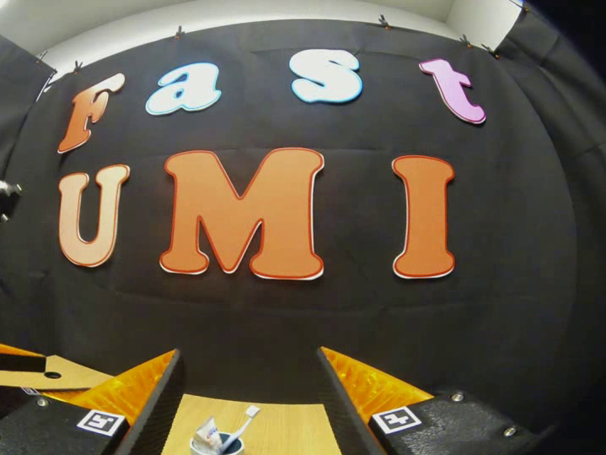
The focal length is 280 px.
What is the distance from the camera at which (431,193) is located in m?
0.539

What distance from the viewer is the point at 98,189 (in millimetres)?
561

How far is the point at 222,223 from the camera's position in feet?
1.740

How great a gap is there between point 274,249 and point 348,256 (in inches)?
5.76

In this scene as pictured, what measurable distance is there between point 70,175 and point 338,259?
2.618ft

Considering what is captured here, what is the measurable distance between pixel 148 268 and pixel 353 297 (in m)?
0.448

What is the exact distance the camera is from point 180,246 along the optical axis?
52.8cm

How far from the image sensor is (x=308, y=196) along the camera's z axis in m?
0.537

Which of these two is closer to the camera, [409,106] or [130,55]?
[409,106]

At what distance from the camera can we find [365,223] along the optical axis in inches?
20.97

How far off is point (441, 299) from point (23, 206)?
1230 millimetres

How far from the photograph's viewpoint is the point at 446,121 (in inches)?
22.51

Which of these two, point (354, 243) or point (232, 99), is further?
point (232, 99)

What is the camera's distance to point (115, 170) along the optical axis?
563 millimetres

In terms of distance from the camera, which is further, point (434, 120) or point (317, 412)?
point (434, 120)

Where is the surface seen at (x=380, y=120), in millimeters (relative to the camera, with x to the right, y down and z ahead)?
(191, -278, 568)

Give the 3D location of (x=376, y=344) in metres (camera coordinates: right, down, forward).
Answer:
(0.167, 0.274, 0.511)

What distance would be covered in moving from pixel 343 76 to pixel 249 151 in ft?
1.133

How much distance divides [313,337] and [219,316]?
201 millimetres

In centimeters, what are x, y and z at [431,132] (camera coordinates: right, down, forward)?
(32.3, -25.7, 56.5)

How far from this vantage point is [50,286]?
0.522 meters
